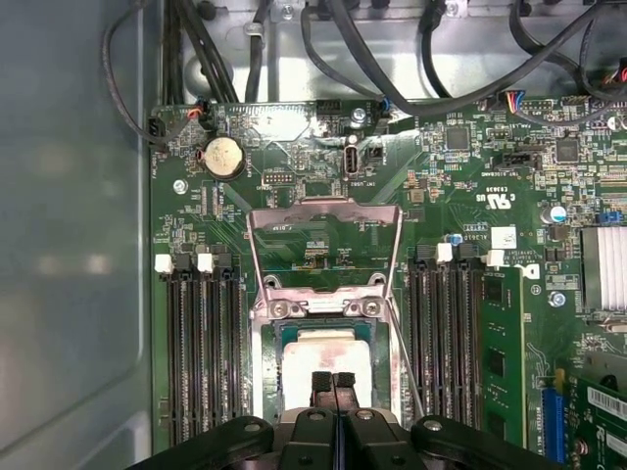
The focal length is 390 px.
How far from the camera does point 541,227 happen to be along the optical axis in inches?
7.95

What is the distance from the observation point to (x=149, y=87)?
0.208 meters

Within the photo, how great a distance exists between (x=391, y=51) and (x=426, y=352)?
16.7cm

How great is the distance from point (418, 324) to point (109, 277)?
148 mm

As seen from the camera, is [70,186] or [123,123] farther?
[123,123]

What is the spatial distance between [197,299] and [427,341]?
0.119 metres

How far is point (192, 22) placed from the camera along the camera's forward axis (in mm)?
212

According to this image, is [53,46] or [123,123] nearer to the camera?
[53,46]

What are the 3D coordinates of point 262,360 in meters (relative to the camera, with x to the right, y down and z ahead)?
(-0.025, 0.062, 0.198)

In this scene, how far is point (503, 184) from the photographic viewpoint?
0.666 ft

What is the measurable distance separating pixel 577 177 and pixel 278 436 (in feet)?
0.647

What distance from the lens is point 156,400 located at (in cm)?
19.8

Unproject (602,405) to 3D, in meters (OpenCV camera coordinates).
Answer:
(0.123, 0.070, 0.163)

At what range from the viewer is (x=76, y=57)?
0.146 m

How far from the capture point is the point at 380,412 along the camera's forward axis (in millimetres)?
119

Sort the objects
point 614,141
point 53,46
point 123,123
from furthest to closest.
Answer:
point 614,141
point 123,123
point 53,46

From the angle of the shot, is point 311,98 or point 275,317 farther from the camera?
point 311,98

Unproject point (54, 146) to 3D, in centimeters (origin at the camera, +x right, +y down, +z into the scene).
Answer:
(-8.8, -3.2, 13.1)

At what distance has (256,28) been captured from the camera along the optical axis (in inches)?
8.55

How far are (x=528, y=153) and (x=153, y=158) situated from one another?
0.633 ft

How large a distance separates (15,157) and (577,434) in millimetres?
247

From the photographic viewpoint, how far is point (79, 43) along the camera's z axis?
14.7 cm

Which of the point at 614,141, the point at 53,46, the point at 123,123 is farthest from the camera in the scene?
the point at 614,141
